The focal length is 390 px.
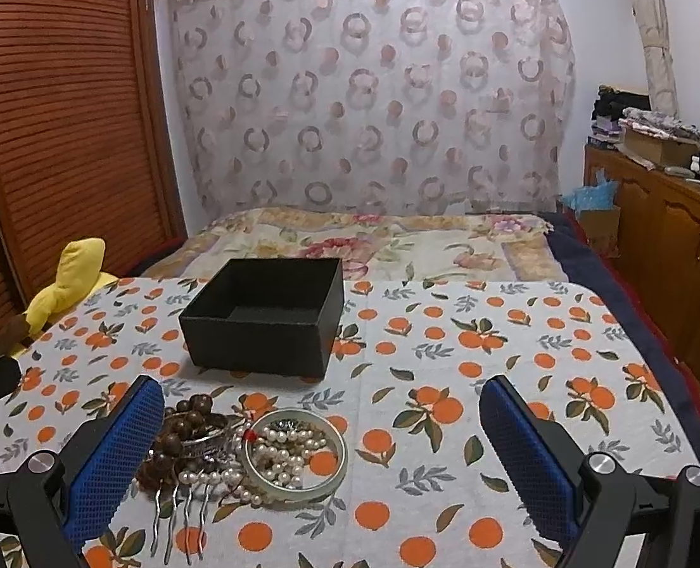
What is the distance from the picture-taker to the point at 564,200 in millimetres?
1794

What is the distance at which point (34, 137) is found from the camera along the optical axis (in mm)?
701

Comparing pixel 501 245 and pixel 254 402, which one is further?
pixel 501 245

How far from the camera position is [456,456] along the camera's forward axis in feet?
0.81

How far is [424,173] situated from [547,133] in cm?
76.3

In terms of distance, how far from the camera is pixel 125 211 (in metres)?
1.13

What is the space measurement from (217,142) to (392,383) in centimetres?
222.6

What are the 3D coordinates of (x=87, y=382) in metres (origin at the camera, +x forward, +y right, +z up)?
(0.320, -0.262, -0.103)

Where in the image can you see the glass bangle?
(296, 456)

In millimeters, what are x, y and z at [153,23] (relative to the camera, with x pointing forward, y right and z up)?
(1712, -1135, 1543)

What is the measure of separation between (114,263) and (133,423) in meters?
1.21

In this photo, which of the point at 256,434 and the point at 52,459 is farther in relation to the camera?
the point at 256,434

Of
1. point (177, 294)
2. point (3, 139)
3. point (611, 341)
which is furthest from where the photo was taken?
point (3, 139)

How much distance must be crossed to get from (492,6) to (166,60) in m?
1.93

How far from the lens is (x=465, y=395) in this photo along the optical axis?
29.8cm

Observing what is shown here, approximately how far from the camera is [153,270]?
1.12 meters

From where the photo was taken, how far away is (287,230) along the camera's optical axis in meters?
1.46

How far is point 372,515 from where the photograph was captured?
0.21 m

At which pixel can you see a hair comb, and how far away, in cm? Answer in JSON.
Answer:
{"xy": [187, 522], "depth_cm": 20.1}
